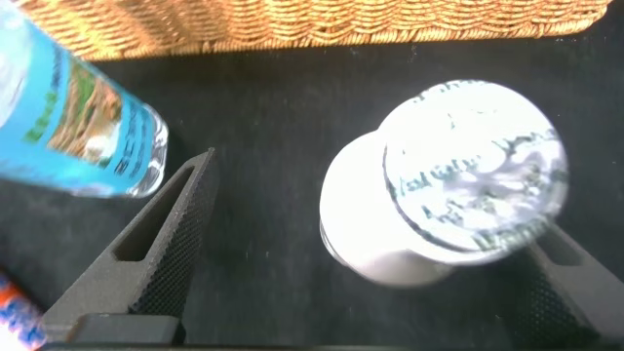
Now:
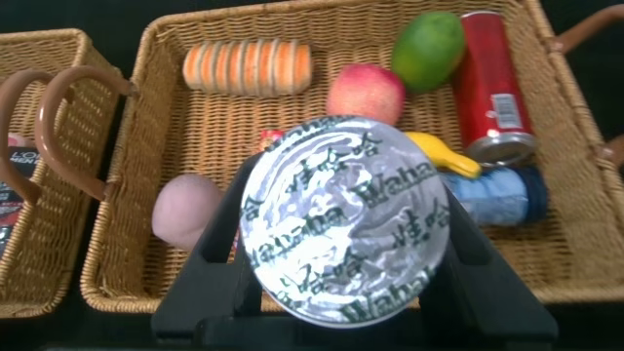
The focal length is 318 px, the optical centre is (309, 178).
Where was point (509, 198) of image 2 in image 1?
out of view
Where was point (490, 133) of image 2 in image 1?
out of view
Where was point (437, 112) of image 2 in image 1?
out of view
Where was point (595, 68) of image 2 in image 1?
out of view
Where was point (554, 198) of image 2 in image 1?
out of view
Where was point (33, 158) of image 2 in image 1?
out of view
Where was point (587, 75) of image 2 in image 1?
out of view
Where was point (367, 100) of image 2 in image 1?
out of view
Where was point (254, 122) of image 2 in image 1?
out of view
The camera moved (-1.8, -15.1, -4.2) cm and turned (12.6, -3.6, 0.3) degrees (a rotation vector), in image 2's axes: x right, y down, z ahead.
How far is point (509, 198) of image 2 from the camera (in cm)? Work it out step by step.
Match in image 1: out of view, so can't triangulate
Depth ~ 24.8 cm
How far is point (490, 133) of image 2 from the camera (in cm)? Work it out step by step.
Match in image 1: out of view, so can't triangulate
Depth ~ 26.5 cm
